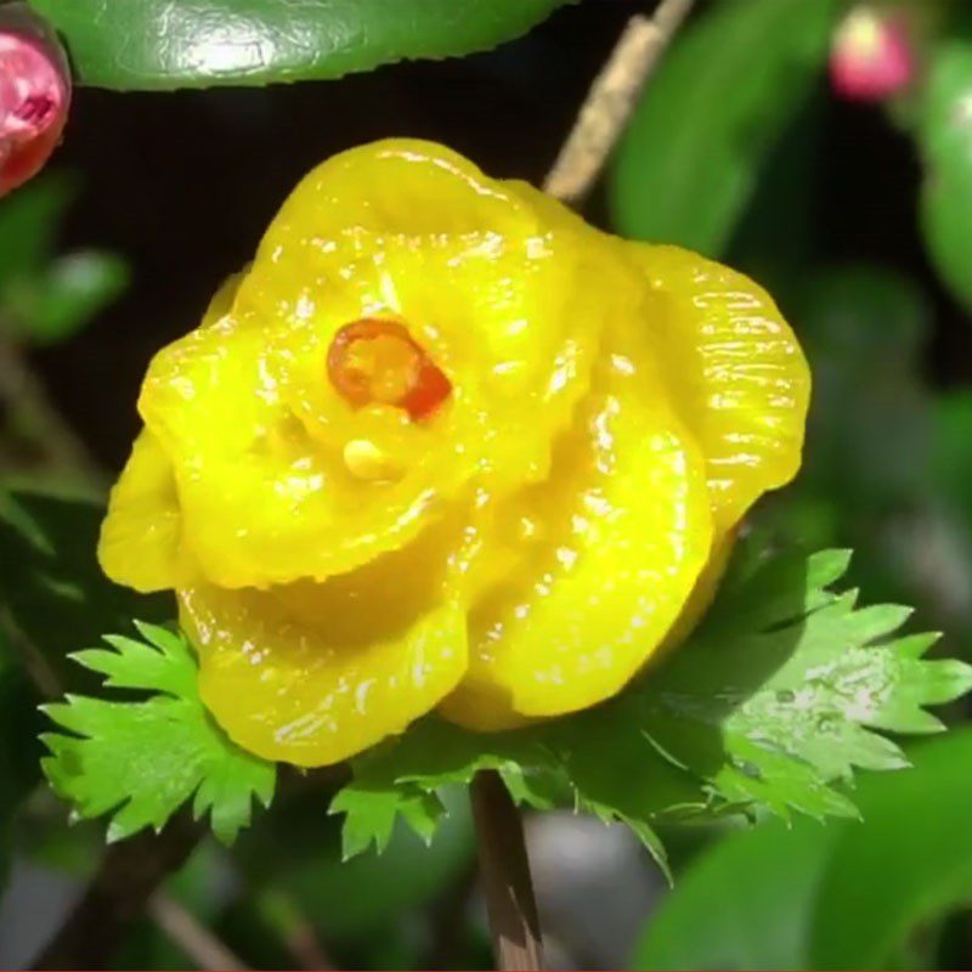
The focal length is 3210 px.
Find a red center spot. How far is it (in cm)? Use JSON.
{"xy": [385, 368], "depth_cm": 25.0}
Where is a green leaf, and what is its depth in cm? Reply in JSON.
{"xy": [151, 744], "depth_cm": 26.4}
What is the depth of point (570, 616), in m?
0.253
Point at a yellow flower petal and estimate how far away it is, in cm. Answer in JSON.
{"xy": [592, 563], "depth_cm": 25.4}
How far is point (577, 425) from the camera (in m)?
0.253
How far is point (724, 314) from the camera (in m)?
0.257
